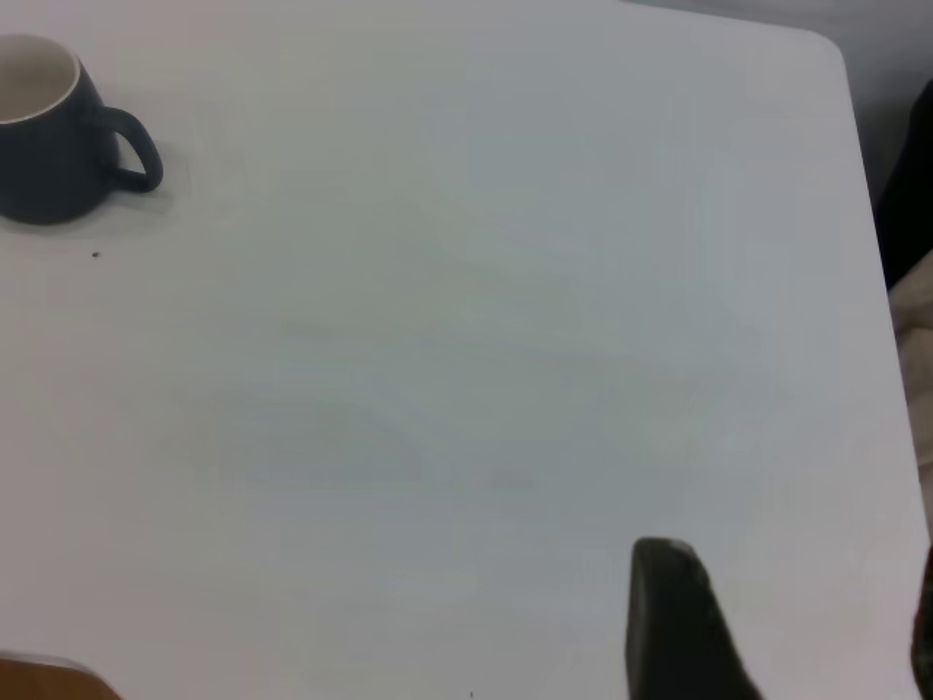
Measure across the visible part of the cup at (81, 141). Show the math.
True size: about 9.9 cm
Edges: (81, 61), (81, 216)
Apparent size = 216 - 61 = 155 px
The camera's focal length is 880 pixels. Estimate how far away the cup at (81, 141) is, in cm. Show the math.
Distance from the camera = focal length * true size / apparent size = 880 * 9.9 / 155 = 56.2 cm
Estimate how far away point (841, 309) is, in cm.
59.4
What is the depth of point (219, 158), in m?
0.606
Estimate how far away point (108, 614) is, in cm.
44.9
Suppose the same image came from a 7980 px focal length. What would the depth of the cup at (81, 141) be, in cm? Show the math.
Distance from the camera = focal length * true size / apparent size = 7980 * 9.9 / 155 = 509.7 cm
